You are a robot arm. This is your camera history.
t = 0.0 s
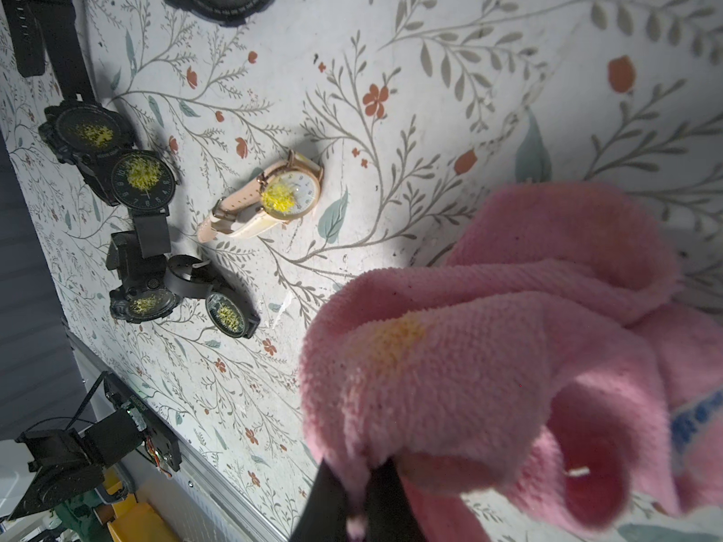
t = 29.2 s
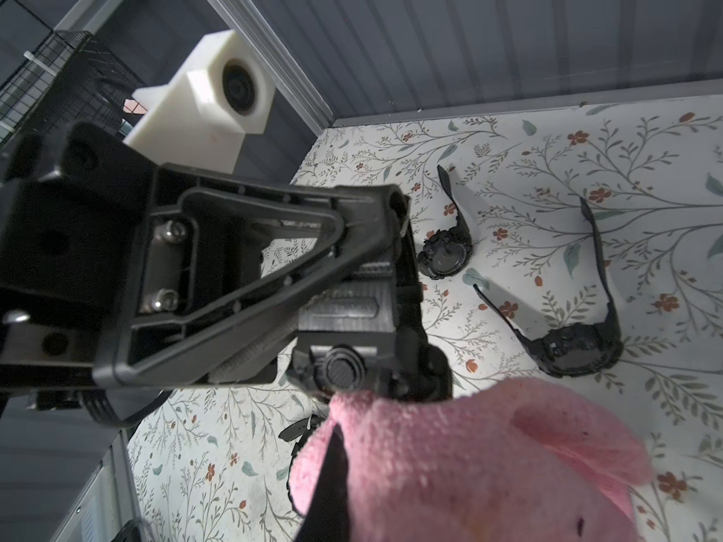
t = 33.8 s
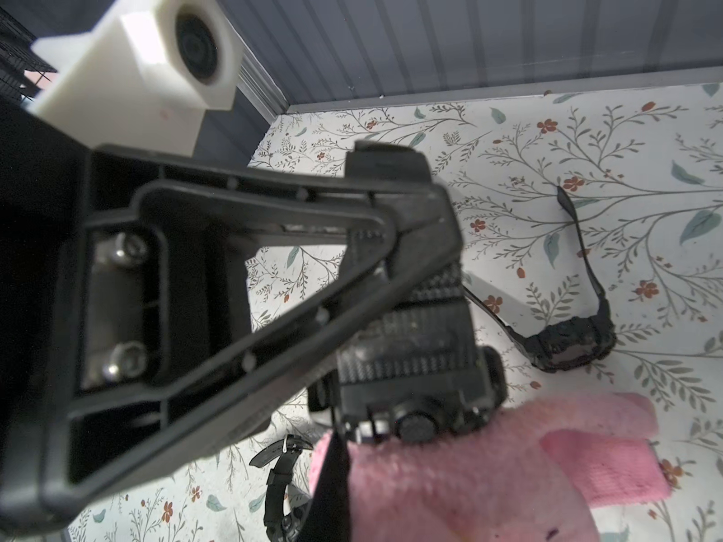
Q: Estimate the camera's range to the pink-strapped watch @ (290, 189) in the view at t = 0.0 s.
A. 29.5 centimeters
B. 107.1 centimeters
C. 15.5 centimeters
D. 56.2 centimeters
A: C.
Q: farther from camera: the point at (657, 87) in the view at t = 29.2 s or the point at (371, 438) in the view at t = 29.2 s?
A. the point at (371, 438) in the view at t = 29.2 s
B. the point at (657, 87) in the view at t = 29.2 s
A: B.
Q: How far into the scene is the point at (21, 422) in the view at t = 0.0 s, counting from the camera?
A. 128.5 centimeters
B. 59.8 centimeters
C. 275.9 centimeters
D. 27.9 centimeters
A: B.
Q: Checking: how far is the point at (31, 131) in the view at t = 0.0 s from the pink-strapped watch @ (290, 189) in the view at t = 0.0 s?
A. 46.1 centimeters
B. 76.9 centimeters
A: A.
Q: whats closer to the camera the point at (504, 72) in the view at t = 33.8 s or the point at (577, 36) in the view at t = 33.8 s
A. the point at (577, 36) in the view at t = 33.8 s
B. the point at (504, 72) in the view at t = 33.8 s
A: A.
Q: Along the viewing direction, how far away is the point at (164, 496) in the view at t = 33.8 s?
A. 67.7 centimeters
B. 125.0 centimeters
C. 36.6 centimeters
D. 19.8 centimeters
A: C.
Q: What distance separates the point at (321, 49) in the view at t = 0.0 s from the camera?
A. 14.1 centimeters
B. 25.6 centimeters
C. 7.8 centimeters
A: A.
